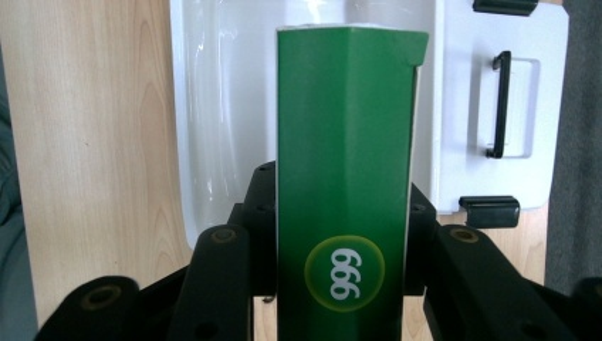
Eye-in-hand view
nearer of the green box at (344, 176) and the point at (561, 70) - the green box at (344, 176)
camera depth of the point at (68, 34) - 11.3 inches
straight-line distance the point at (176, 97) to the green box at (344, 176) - 10.7 inches
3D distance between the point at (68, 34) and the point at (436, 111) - 14.4 inches
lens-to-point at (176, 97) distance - 11.6 inches
